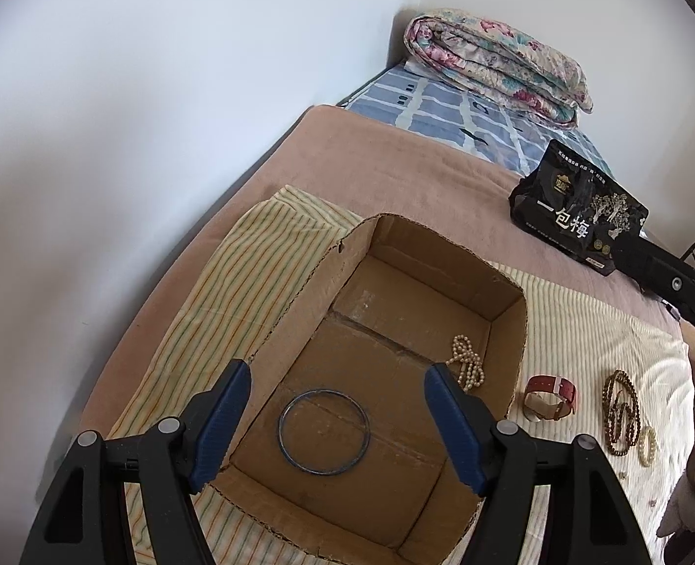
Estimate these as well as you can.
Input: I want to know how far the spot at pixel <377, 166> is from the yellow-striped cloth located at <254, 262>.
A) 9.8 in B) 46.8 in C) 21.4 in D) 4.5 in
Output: A)
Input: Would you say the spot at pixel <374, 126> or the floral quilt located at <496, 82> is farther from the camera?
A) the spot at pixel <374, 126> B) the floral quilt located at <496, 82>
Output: B)
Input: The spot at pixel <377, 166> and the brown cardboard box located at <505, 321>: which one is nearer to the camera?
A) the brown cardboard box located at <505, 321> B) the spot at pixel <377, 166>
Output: A)
